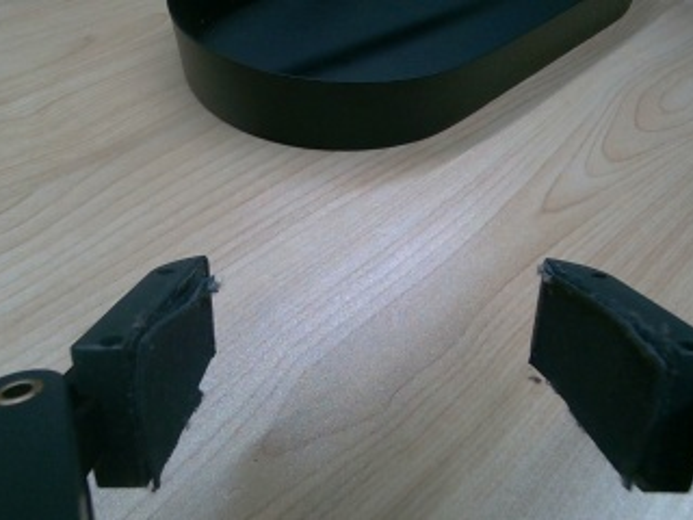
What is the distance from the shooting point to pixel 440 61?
9.15 inches

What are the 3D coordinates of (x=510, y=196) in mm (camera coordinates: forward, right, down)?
(180, 62, -24)

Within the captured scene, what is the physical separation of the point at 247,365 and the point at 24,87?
0.573 ft

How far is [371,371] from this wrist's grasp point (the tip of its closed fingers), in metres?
0.03

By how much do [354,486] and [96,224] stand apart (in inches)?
4.77

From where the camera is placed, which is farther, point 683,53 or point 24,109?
point 683,53

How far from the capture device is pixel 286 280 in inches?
5.97

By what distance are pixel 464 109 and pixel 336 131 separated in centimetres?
5.9

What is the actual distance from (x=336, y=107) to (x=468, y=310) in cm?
8.8

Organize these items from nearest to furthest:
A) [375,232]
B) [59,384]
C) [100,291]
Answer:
[59,384] → [100,291] → [375,232]

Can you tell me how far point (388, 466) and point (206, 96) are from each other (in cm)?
15.9

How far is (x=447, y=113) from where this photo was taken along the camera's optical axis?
19.5 cm

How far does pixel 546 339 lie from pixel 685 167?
0.492 ft

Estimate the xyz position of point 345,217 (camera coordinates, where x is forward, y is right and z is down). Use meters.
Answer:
(0.169, -0.001, -0.015)

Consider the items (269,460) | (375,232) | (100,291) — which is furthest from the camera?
(375,232)

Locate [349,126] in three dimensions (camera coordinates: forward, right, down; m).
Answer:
(0.182, 0.001, -0.052)

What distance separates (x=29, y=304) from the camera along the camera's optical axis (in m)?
0.14

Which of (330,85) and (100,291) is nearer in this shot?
(100,291)

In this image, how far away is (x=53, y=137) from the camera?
187 mm

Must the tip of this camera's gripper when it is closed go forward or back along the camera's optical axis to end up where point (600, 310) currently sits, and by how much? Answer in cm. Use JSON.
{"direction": "back", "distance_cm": 3.5}

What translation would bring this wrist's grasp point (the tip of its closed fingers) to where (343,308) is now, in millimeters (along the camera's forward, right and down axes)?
(33, -7, 8)

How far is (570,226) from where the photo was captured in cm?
17.2

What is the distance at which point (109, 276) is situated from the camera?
0.15 metres

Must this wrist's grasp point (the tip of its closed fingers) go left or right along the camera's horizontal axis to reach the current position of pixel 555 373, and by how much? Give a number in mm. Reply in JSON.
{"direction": "right", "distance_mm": 35}

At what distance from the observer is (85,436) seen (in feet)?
0.21

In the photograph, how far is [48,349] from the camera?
0.13 meters

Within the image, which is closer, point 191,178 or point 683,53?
point 191,178
